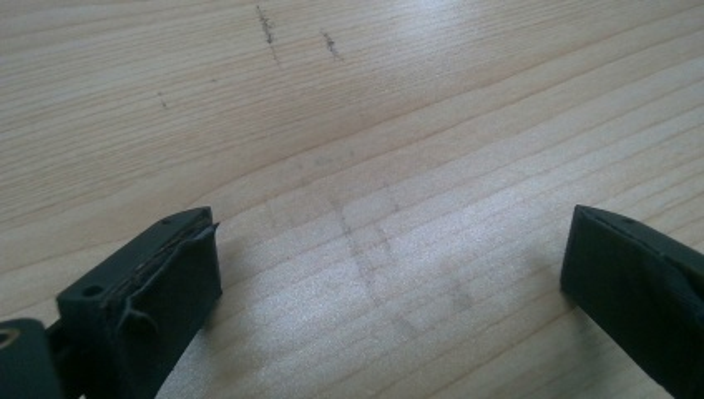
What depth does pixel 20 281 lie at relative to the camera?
99 millimetres

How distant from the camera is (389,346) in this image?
0.299ft

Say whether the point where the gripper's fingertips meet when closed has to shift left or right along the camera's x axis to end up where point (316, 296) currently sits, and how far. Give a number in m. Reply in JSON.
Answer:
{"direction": "left", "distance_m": 0.019}

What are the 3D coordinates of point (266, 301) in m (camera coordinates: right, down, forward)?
(-0.023, 0.027, 0.096)

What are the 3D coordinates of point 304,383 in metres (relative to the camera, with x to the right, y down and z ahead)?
(-0.012, 0.045, 0.088)

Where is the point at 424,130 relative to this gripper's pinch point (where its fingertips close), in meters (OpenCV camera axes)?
(0.014, -0.030, 0.006)

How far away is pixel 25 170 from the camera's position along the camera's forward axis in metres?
0.12

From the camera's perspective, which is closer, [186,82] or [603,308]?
[603,308]

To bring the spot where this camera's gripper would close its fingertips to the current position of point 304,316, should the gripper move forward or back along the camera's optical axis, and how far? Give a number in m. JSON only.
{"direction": "back", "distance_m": 0.019}

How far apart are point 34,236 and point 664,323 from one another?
0.15 m

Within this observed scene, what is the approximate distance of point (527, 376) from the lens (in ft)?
0.29

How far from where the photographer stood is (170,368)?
0.07m

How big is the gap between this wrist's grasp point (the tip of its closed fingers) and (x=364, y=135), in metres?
0.03

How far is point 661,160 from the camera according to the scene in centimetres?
11.4

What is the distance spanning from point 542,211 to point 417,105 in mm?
53

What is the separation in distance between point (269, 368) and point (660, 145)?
0.452ft

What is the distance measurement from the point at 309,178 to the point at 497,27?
3.85 inches

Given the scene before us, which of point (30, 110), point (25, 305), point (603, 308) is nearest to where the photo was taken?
point (603, 308)

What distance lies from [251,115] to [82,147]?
0.06 metres

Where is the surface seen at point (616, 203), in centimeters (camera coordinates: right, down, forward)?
(8.0, 0.1, 10.8)

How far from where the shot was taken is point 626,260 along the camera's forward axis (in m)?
0.07

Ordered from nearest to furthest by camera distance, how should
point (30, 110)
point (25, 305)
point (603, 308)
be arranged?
point (603, 308), point (25, 305), point (30, 110)

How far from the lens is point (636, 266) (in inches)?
2.64

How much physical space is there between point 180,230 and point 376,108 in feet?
0.25

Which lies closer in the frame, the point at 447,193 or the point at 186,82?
the point at 447,193

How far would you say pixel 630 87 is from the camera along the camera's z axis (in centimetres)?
12.8
